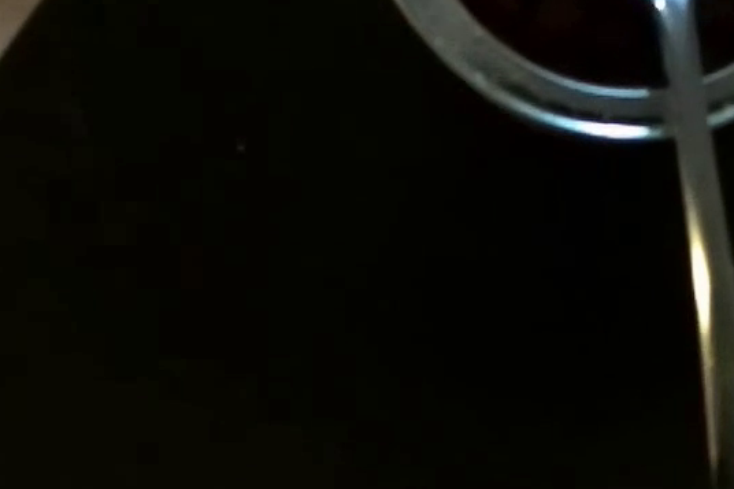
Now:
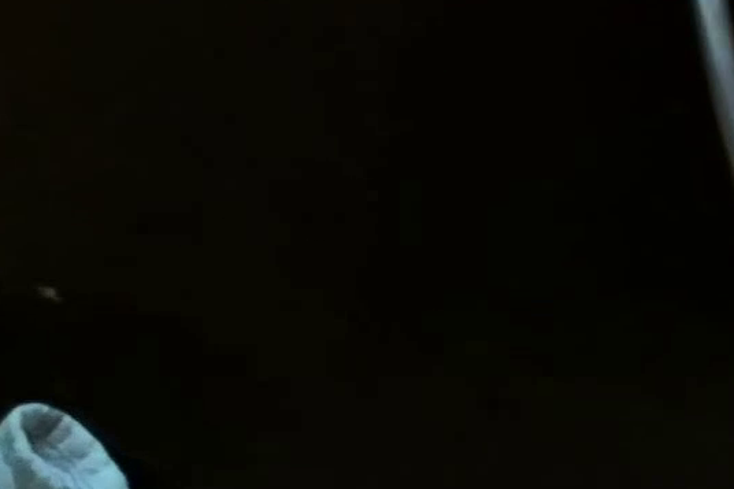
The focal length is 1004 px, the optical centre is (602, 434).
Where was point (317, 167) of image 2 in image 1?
[270, 358]
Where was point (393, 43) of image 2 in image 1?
[338, 237]
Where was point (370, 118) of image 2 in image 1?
[320, 307]
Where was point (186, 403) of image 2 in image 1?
out of view
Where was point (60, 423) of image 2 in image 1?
out of view
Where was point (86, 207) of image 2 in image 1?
[35, 420]
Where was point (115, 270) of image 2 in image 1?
[67, 478]
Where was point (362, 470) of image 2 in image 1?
out of view
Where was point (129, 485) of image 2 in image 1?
out of view
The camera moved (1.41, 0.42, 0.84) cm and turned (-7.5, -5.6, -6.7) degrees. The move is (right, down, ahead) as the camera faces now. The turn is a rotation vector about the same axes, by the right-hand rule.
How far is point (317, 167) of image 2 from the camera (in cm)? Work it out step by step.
Match in image 1: (270, 358)
Lens distortion: small
Corrected for the turn = (270, 358) rotated by (7.5, 5.6, 6.7) degrees = (389, 195)
Disparity in x = 389 - 317 = 72 px
Pixels from centre = 389 - 602 = -213 px
Depth = (focal length * move right - pixels from centre * move ahead) / disparity = (1004 * 1.41 - (-213) * 0.84) / 72 = (1415.64 - (-178.92)) / 72 = 1594.56 / 72 = 22.1 cm
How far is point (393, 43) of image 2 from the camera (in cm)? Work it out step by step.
Match in image 1: (338, 237)
Lens distortion: small
Corrected for the turn = (338, 237) rotated by (7.5, 5.6, 6.7) degrees = (466, 77)
Disparity in x = 466 - 393 = 73 px
Pixels from centre = 466 - 602 = -136 px
Depth = (focal length * move right - pixels from centre * move ahead) / disparity = (1004 * 1.41 - (-136) * 0.84) / 73 = (1415.64 - (-114.24)) / 73 = 1529.88 / 73 = 21.0 cm
